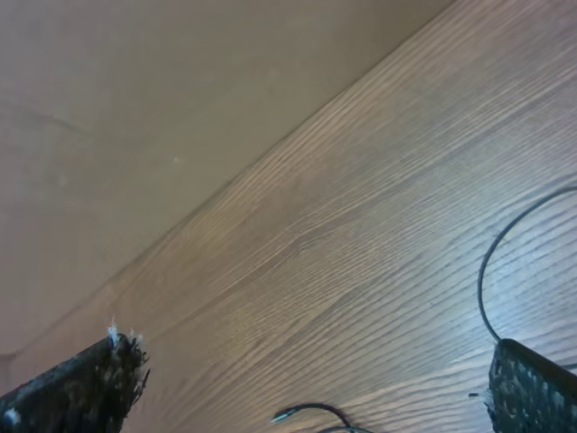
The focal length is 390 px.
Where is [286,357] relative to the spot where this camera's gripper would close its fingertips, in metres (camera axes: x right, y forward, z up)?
(-0.009, 0.445, -0.160)

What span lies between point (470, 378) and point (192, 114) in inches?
17.68

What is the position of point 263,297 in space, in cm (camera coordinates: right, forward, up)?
(-3.5, 58.2, -12.0)

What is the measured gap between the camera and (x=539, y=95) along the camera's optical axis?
392 millimetres

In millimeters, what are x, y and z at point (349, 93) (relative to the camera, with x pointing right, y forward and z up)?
(86, 544, 174)

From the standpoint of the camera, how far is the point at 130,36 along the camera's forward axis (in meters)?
0.397

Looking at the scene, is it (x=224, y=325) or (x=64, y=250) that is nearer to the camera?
(x=224, y=325)

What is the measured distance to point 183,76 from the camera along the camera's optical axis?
1.493 ft

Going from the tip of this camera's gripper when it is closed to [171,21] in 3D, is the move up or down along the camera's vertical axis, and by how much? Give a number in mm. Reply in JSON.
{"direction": "up", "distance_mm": 228}

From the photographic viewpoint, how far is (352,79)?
0.538 m

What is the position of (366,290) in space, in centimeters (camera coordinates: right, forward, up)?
(9.7, 48.2, -9.2)

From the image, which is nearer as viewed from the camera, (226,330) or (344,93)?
(344,93)

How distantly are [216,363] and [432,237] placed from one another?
389 millimetres

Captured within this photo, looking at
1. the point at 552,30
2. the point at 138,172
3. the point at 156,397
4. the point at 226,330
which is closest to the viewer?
the point at 552,30

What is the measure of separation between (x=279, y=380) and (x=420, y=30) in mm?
505

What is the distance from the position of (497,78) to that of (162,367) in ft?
2.220

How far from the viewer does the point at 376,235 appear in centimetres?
48.5

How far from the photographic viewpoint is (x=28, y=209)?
576 millimetres

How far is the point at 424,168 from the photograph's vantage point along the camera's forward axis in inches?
18.05

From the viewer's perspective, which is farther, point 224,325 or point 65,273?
point 65,273

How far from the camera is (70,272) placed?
2.510 feet

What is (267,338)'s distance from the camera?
566mm

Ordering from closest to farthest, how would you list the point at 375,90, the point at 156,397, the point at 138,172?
the point at 375,90
the point at 138,172
the point at 156,397

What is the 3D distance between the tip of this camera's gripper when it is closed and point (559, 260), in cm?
37.0

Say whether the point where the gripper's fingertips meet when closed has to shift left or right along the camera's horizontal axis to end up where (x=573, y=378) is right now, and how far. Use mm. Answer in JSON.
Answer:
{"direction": "right", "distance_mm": 45}

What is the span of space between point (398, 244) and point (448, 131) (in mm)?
147

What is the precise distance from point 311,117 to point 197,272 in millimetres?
323
